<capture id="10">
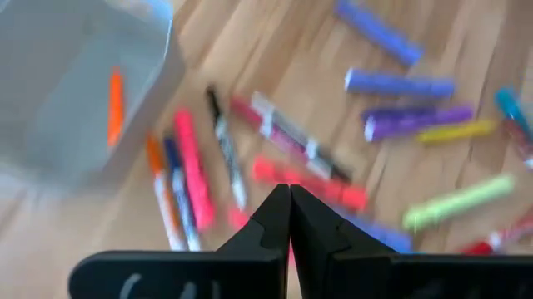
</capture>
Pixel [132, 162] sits 27.4 centimeters from the camera.
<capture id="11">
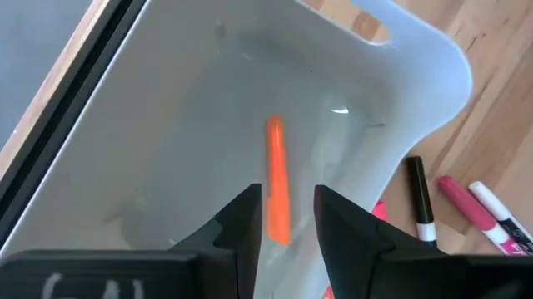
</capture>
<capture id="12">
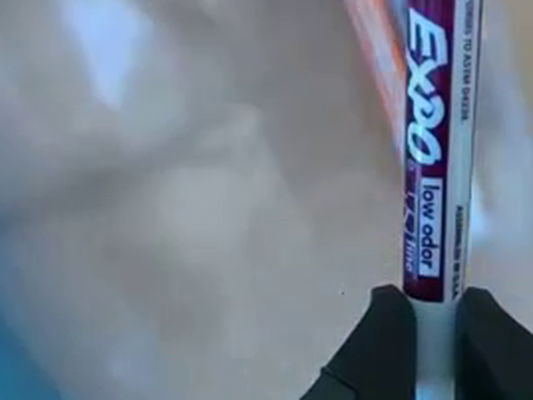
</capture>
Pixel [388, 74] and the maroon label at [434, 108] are 10.1 centimeters apart.
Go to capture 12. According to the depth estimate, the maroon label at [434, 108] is 8.6 centimeters from the camera.
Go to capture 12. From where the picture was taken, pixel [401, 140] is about 19.5 centimeters away.
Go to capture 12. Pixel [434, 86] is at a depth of 8.6 centimeters.
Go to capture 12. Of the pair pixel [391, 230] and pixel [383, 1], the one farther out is pixel [391, 230].
